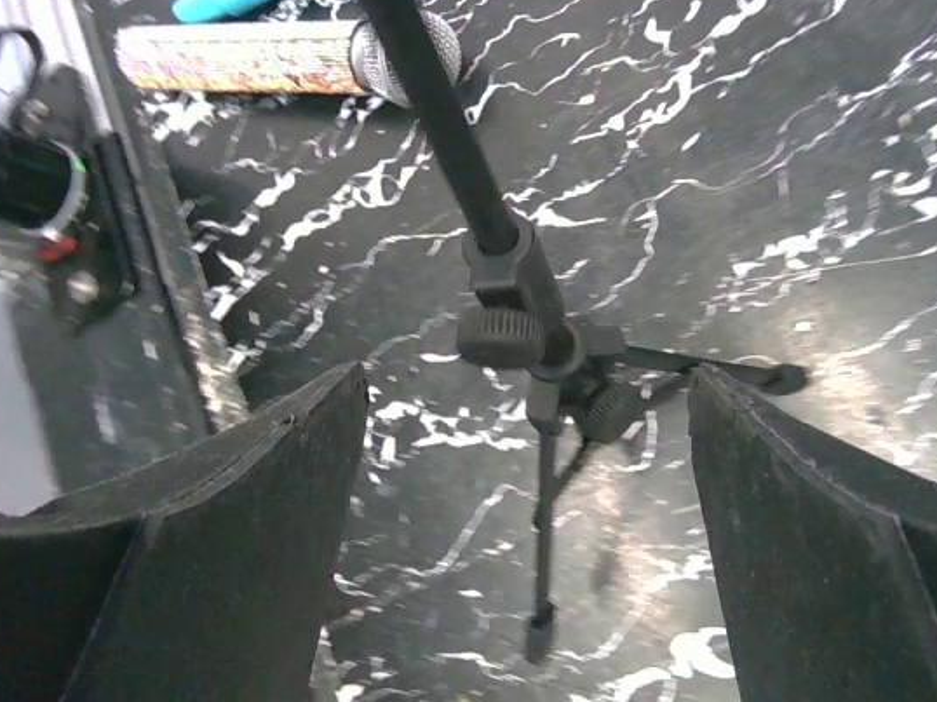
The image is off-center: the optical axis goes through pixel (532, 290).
**Question:** What is the position of the microphone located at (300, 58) expressed in the camera frame? Axes: x right, y down, z forward. Answer in inches.
**Answer:** [-5.0, -5.0, 14.6]

